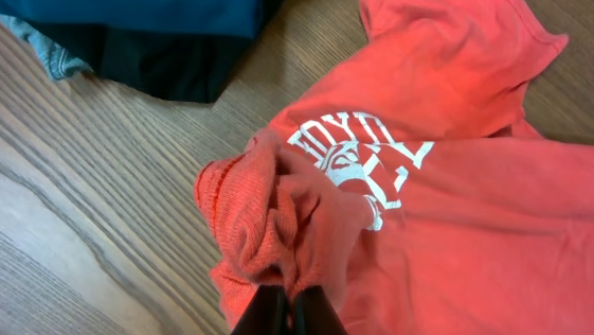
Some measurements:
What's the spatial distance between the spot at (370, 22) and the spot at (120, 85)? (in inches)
I get 9 in.
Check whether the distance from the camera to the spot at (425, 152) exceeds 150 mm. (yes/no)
yes
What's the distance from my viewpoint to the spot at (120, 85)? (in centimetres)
29 cm.
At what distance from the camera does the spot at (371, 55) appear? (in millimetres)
About 297 mm from the camera.
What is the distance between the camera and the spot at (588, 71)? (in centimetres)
Its depth is about 33 cm.
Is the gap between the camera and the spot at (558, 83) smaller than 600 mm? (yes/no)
yes
